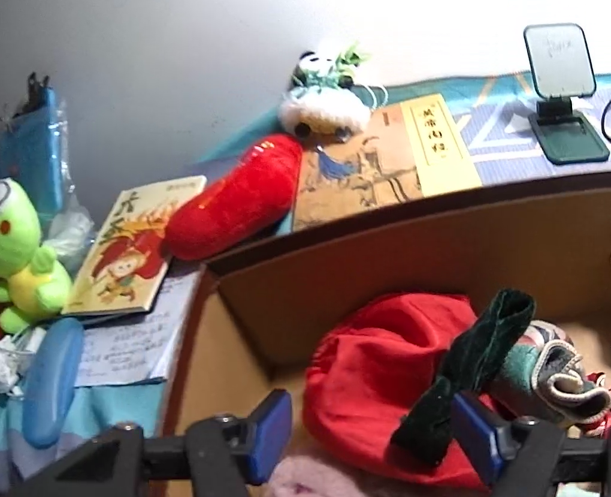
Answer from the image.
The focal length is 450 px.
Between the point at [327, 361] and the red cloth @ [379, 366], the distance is 0.028 m.
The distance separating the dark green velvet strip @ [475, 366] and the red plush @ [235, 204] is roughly 0.295 m.
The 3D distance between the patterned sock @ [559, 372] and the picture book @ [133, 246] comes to 0.465 m.
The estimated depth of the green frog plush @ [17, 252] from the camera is 0.457 m.
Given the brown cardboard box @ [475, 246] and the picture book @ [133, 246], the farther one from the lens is the picture book.
